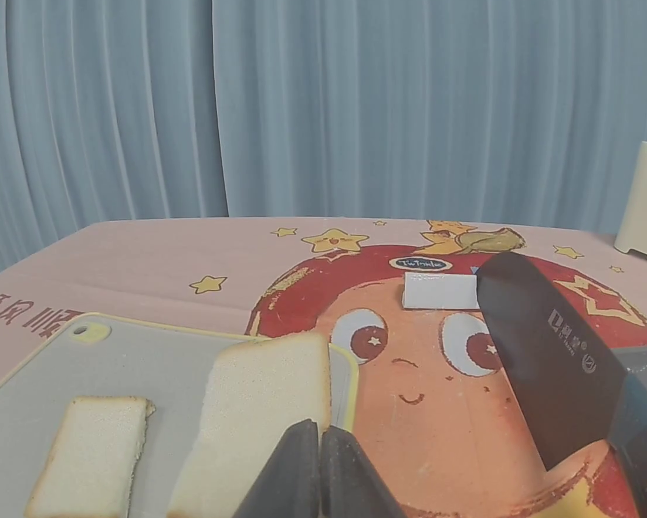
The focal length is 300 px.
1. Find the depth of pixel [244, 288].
0.283 metres
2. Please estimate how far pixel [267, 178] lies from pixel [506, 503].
0.996 metres
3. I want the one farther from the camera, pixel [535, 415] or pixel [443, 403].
pixel [443, 403]
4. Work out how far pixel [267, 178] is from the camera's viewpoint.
0.982 metres
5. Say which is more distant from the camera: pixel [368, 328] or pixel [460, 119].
pixel [460, 119]
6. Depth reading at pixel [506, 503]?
0.096 metres
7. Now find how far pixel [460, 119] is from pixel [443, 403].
0.876 metres
